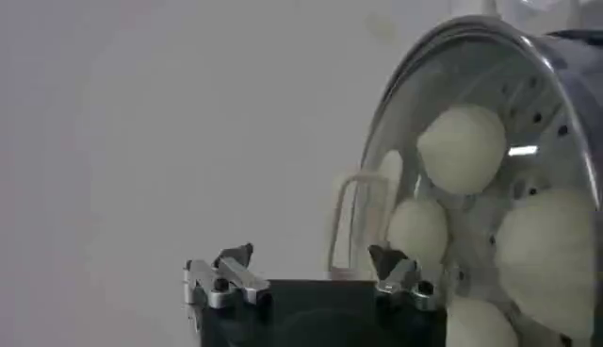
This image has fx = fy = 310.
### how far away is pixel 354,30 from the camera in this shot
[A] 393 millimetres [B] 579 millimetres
[B] 579 millimetres

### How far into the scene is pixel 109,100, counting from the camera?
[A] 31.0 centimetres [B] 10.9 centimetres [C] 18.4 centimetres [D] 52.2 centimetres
[D] 52.2 centimetres

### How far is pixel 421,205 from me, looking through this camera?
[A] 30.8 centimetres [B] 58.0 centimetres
[A] 30.8 centimetres

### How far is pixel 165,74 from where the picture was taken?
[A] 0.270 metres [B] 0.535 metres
[B] 0.535 metres

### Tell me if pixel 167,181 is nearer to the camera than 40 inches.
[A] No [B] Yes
[B] Yes

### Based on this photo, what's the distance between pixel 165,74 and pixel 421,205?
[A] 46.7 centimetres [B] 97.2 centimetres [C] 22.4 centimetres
[A] 46.7 centimetres

